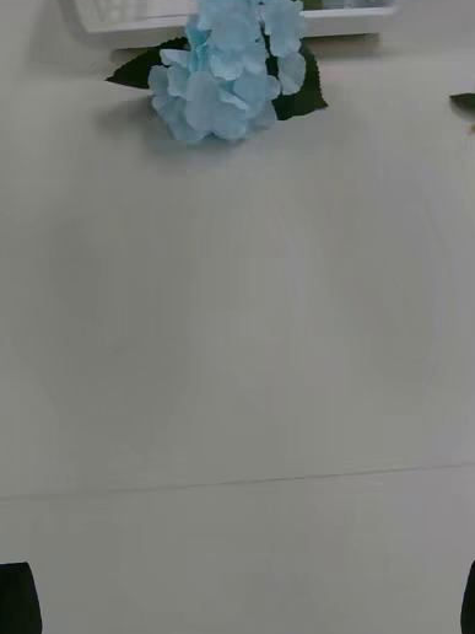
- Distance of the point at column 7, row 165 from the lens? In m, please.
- 0.484 m
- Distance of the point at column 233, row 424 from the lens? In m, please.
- 0.337 m
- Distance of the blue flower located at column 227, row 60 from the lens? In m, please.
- 0.422 m
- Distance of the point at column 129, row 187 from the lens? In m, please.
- 0.457 m
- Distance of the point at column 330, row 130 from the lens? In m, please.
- 0.477 m
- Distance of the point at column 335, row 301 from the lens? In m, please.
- 0.381 m
